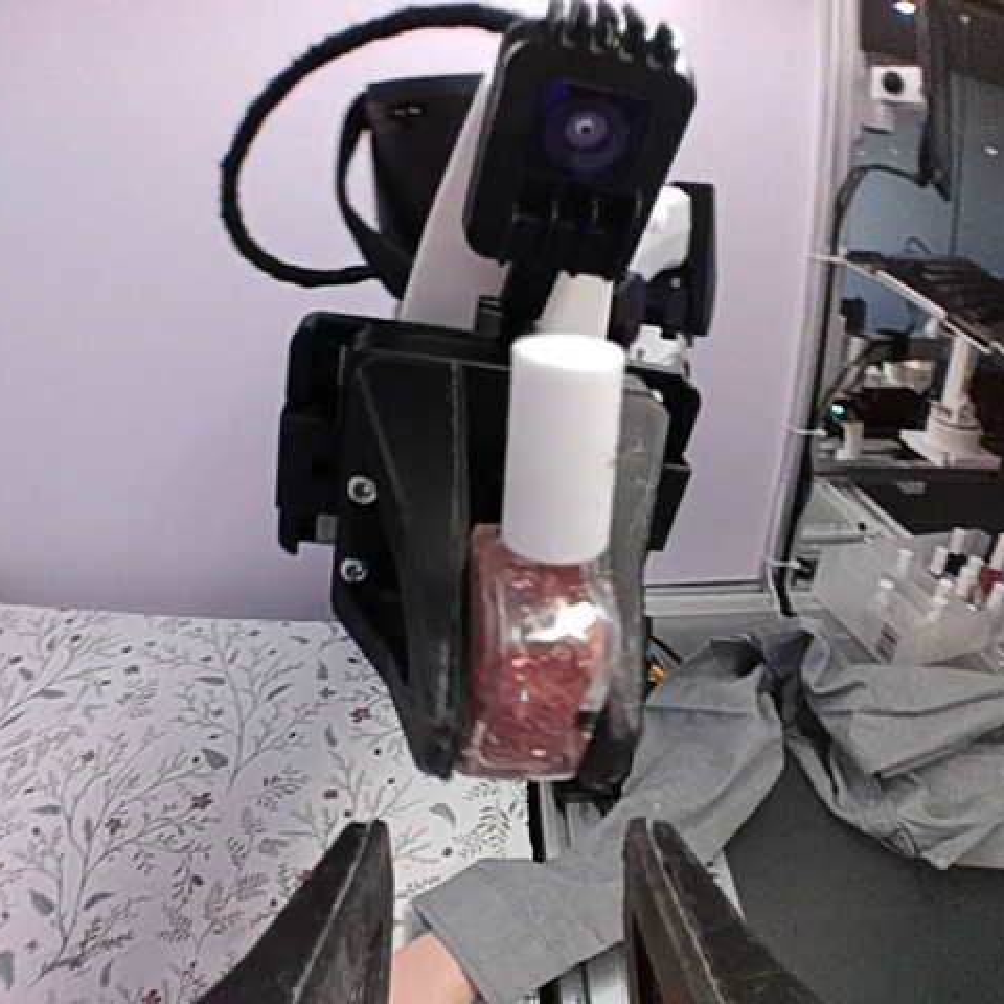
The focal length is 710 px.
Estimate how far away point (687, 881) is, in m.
0.073
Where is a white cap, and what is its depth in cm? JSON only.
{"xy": [565, 398], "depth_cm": 9.2}
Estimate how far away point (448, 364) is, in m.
0.148
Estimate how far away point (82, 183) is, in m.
0.596
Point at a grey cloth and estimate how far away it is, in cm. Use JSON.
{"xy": [927, 758], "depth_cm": 46.0}
